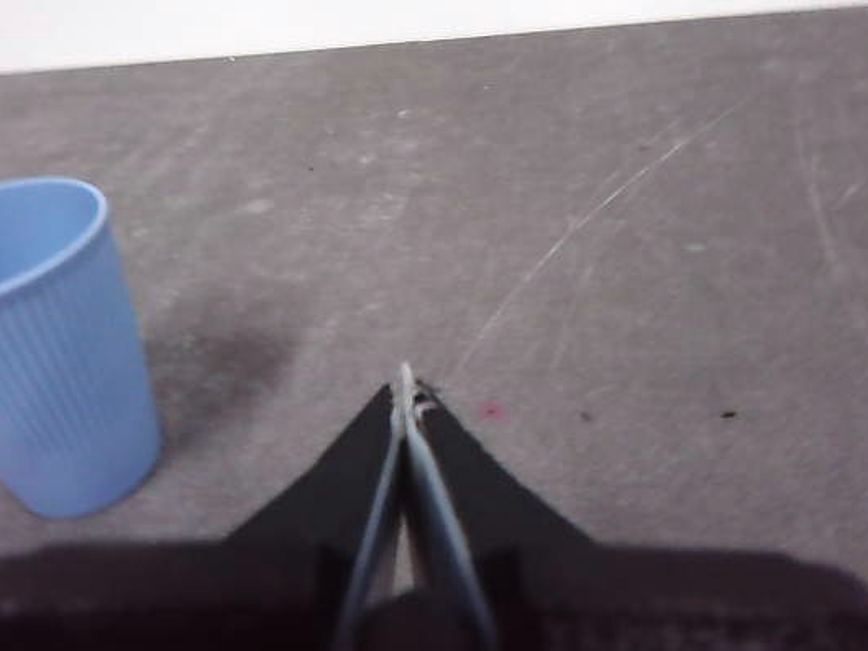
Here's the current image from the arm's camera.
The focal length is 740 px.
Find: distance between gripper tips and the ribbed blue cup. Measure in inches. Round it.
6
